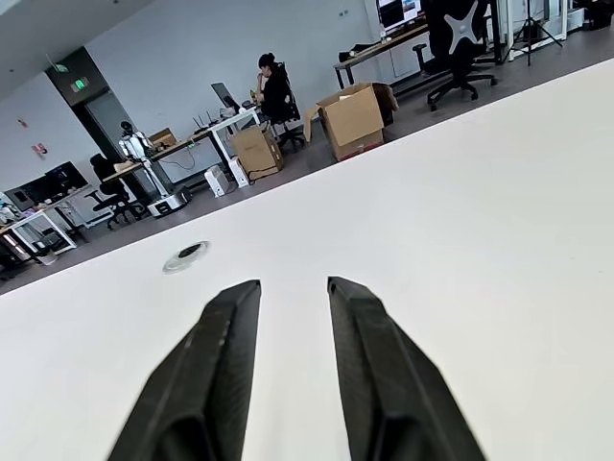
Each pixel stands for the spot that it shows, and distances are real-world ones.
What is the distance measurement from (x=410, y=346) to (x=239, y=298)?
4.5cm

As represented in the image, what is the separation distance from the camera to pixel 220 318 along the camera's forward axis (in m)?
0.072

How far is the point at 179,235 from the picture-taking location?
1.566ft

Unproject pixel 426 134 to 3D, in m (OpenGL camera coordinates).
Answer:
(0.173, 0.166, -0.416)

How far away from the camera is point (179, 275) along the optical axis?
0.354 m

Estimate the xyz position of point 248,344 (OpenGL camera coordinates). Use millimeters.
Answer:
(-15, -26, -80)

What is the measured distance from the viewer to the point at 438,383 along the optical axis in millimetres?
60

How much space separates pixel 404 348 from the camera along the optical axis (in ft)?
0.210

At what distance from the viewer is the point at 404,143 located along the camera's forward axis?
420 mm

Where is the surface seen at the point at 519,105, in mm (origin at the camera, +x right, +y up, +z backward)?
(273, 186, -370)

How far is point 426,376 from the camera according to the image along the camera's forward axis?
0.199ft

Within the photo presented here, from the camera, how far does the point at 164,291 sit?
1.102 ft

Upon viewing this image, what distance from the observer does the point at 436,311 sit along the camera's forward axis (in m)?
0.169
